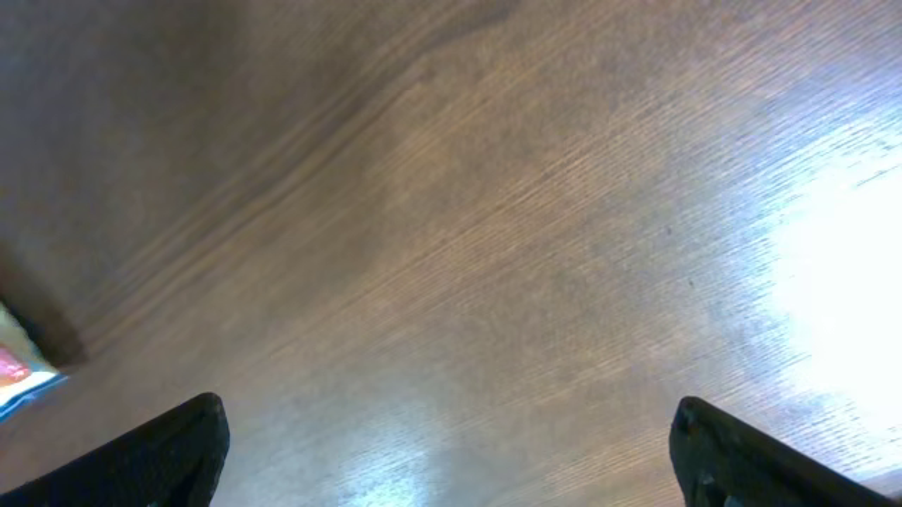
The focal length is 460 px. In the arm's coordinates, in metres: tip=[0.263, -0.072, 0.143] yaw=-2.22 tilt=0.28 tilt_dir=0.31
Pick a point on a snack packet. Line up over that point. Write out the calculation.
Snack packet: at (30, 375)
Going straight down, the gripper lands at: (515, 242)
Error right in the picture ≈ -0.332 m
Error up in the picture ≈ -0.112 m
Picture right, in the arm's axes = (cos(yaw), sin(yaw)) = (cos(-2.22), sin(-2.22)) = (-0.605, -0.797)
Picture up, in the arm's axes = (-sin(yaw), cos(yaw)) = (0.797, -0.605)
Move = error right * picture right + error up * picture up = -0.332 * (-0.605, -0.797) + (-0.112) * (0.797, -0.605) = (0.112, 0.332) m
New position = tip + move = (0.263, -0.072) + (0.112, 0.332) = (0.375, 0.260) m
Distance to move = sqrt(0.112^2 + 0.332^2) = 0.350 m
Lined up already (within 0.02 m)? 0.350 >= 0.02, so no
